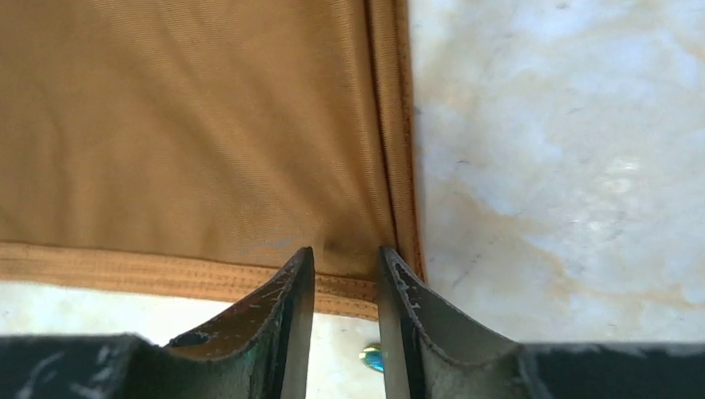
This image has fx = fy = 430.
<question>For the spot at pixel (379, 201) and the spot at pixel (596, 132), which is farther from the camera?</question>
<answer>the spot at pixel (379, 201)</answer>
<question>For the spot at pixel (40, 205) and the spot at pixel (236, 164), which is farther from the camera?</question>
<answer>the spot at pixel (40, 205)</answer>
<question>For the spot at pixel (88, 95) and the spot at pixel (454, 230), which is farther from the camera?</question>
<answer>the spot at pixel (88, 95)</answer>
